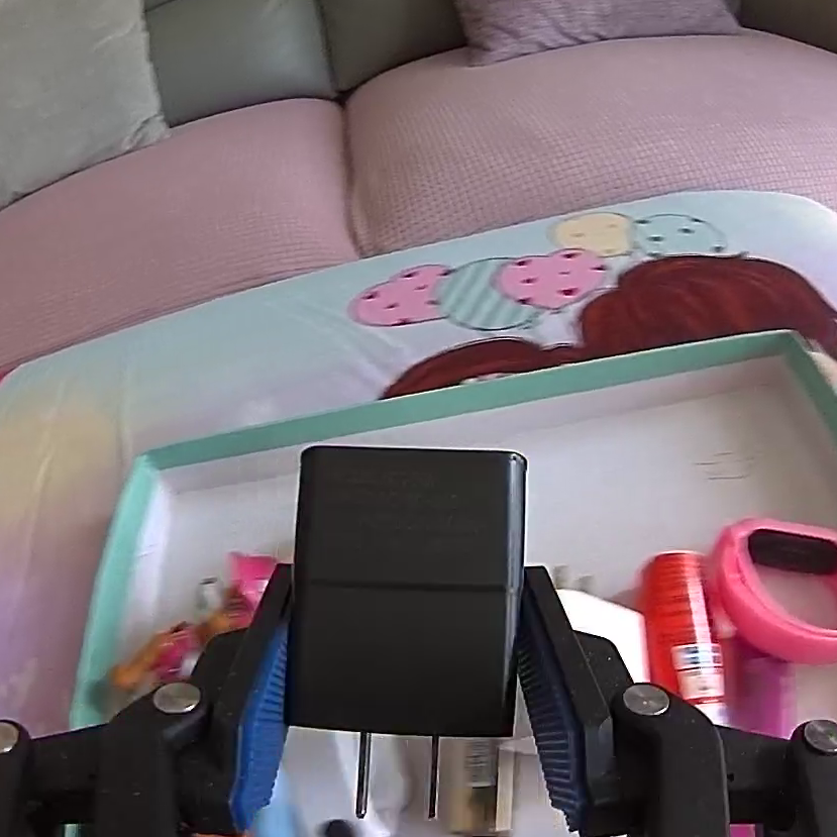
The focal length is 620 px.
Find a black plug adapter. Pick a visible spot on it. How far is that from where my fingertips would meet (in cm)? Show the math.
Where the fingertips would meet: pixel (407, 590), depth ≈ 12.9 cm
Black plug adapter: pixel (407, 586), depth ≈ 9.8 cm
Forward = object depth − fingertip depth = 9.8 − 12.9 = -3.1 cm
Right of the fingertips ≈ 0.0 cm
Down from the fingertips ≈ -0.9 cm
Total distance = √(forward² + right² + down²) = √((-3.1)² + 0.0² + (-0.9)²) = 3.2 cm
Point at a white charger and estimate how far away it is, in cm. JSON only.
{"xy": [604, 615], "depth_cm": 16.3}
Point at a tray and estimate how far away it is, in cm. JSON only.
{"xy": [473, 392], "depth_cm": 24.1}
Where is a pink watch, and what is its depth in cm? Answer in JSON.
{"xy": [792, 580], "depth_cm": 18.2}
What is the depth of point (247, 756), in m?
0.07
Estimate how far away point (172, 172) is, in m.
0.61
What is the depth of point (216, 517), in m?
0.26
